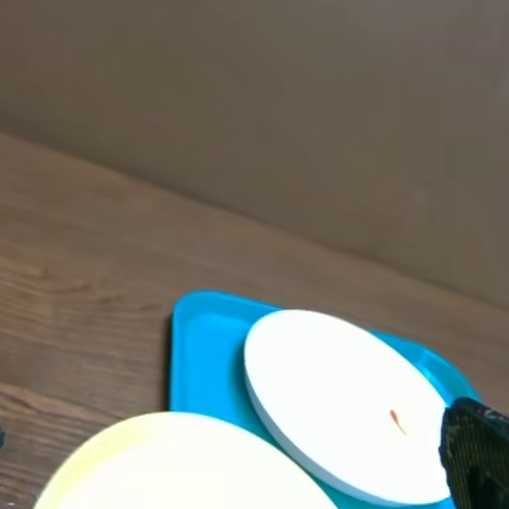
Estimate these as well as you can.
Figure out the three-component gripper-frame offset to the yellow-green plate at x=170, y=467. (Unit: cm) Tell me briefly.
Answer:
About 2.7 centimetres left, 14.1 centimetres down and 10.2 centimetres forward.
